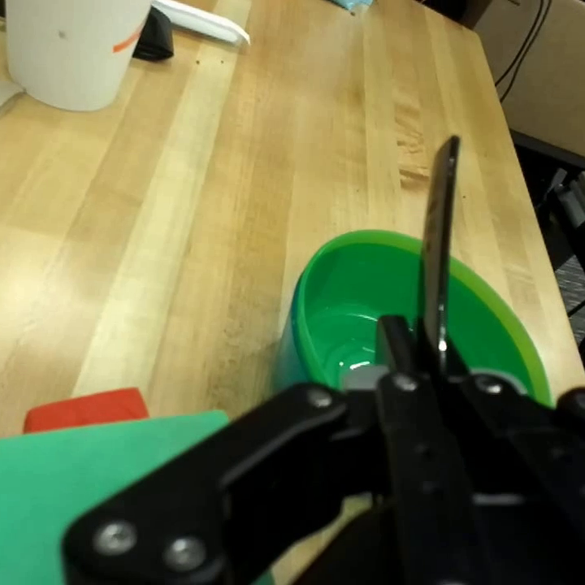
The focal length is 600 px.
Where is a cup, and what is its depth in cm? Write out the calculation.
Pixel: (73, 37)
Edge pixels: (7, 55), (131, 55)
Apparent size = 131 - 7 = 124 px
Physical size ≈ 6.3 cm
Distance from the camera = focal length × physical size / apparent size = 600 × 6.3 / 124 = 30.5 cm
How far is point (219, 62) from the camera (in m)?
0.429
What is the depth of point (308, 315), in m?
0.281
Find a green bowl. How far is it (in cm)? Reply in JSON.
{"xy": [358, 281], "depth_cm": 29.0}
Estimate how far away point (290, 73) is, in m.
0.463
